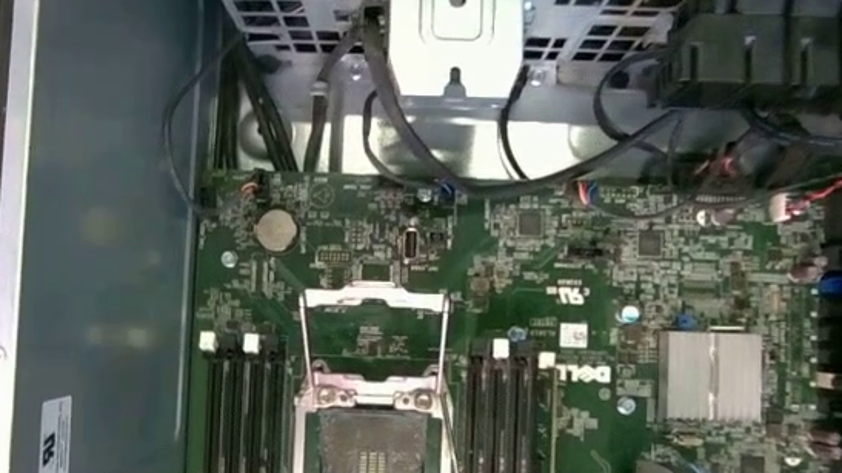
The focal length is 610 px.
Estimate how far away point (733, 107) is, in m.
0.247
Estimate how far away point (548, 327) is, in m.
0.296
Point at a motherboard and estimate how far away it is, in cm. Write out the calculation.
Pixel: (601, 362)
Opposite edges: (190, 384), (810, 429)
Span in the image = √((810 − 190)² + (429 − 384)²) = 622 px
Actual span ≈ 30.0 cm
Depth = focal length × actual span / span in the image = 610 × 30.0 / 622 = 29.4 cm
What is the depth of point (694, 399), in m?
0.282
